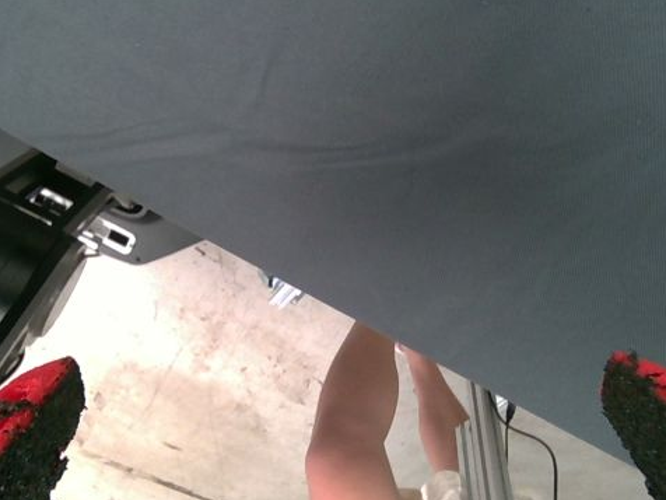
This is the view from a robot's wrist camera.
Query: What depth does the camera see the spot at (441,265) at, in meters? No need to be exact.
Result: Approximately 0.28 m
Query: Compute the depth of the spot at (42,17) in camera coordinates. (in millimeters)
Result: Approximately 213 mm
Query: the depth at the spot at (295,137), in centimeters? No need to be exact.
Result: Approximately 24 cm
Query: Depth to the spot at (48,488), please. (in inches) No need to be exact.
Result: Approximately 3 in
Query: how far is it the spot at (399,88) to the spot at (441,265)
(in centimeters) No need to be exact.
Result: Approximately 10 cm
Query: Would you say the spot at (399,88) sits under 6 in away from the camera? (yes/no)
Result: No
